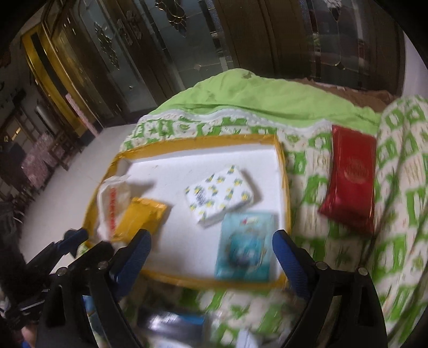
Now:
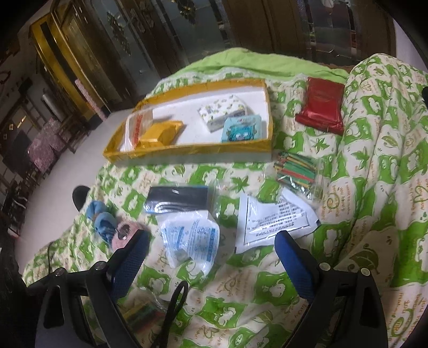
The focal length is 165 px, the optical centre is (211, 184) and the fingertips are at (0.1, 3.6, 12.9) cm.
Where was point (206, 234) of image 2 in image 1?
out of view
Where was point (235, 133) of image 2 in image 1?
[237, 248]
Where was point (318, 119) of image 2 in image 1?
[347, 215]
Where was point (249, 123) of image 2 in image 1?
[258, 232]
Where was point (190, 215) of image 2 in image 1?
out of view
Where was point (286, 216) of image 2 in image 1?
out of view
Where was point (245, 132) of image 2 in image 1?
[251, 249]
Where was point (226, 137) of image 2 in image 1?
[225, 255]
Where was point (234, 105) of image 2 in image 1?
[236, 194]
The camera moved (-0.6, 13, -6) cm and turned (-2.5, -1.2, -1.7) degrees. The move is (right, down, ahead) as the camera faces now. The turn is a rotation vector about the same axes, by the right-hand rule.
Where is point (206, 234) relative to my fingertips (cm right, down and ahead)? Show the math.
In image 1: out of view, so can't triangulate
Depth ≈ 14.8 cm
Right of the camera ≈ -0.5 cm
Down from the camera ≈ 4.7 cm
Offset = (right, down, depth) - fingertips = (-0.5, 4.7, 14.8) - (0.1, 3.6, 12.9) = (-0.6, 1.1, 1.9) cm
Between the fingers? no
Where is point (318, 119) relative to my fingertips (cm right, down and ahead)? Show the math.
In image 1: (347, 215)
Lens distortion: too large to triangulate
Depth ≈ 19.2 cm
Right of the camera ≈ 16.0 cm
Down from the camera ≈ -9.6 cm
Offset = (right, down, depth) - fingertips = (16.0, -9.6, 19.2) - (0.1, 3.6, 12.9) = (15.9, -13.2, 6.3) cm
Between the fingers? no
